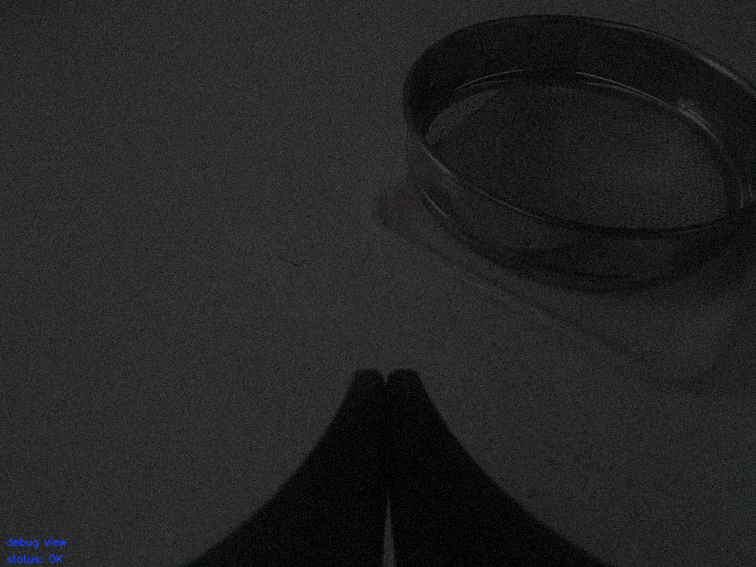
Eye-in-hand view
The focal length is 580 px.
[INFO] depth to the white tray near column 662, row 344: 27.6 centimetres.
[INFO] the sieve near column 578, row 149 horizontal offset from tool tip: Right: 12.7 centimetres.
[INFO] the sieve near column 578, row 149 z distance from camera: 37.3 centimetres.
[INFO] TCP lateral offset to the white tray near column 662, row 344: Right: 13.3 centimetres.
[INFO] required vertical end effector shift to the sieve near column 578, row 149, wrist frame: Up: 0.6 centimetres.
